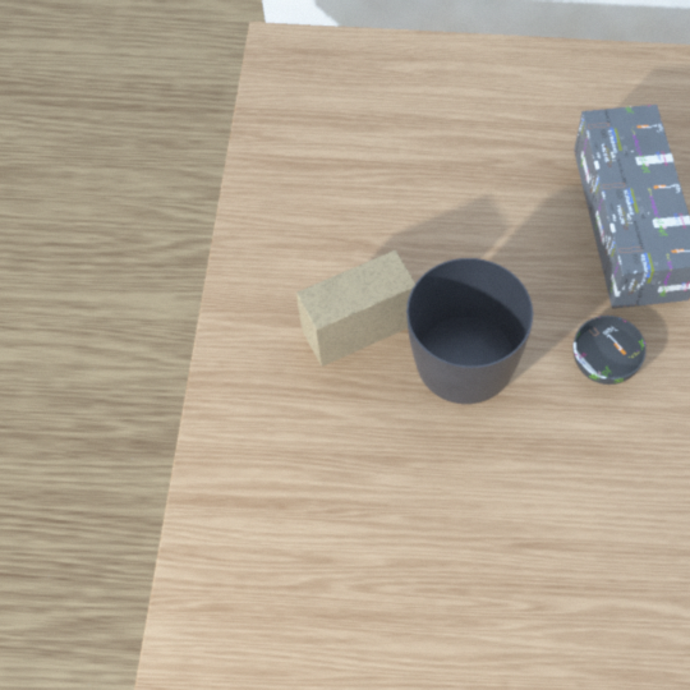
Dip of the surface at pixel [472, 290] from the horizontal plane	84°
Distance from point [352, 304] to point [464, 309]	12.5 centimetres
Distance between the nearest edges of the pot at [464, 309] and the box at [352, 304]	0.5 centimetres
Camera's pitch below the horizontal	61°
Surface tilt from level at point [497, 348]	0°
